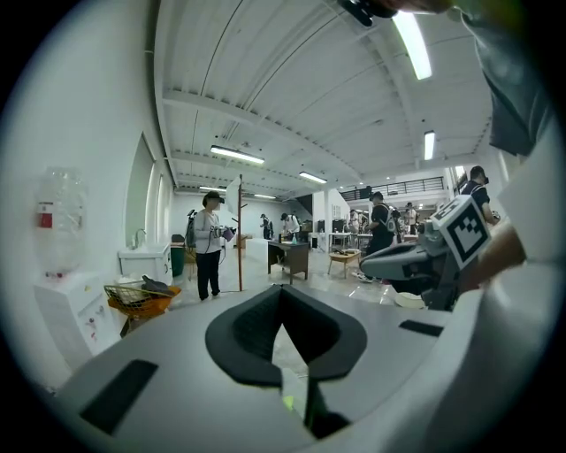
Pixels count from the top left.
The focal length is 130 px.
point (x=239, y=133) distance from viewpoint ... 2.34 m
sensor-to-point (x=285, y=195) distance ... 6.04 m
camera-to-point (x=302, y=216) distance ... 6.56 m
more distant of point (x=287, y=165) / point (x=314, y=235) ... point (x=314, y=235)
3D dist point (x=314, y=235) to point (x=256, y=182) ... 3.34 m
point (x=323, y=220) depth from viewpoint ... 5.86 m
